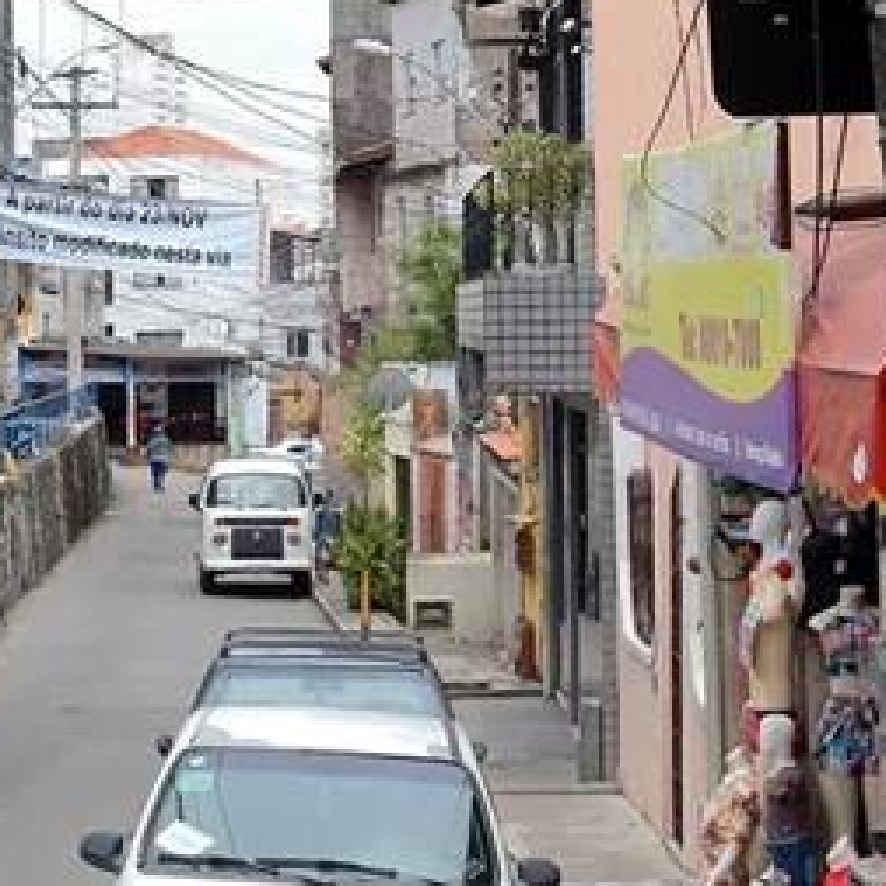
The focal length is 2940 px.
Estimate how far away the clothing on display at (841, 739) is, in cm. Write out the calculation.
Opposite edges: (844, 695), (844, 773)
Real size ≈ 30.6 cm
Apparent size = 773 − 695 = 78 px
Distance from the camera = focal length × real size / apparent size = 2940 × 30.6 / 78 = 1153.4 cm
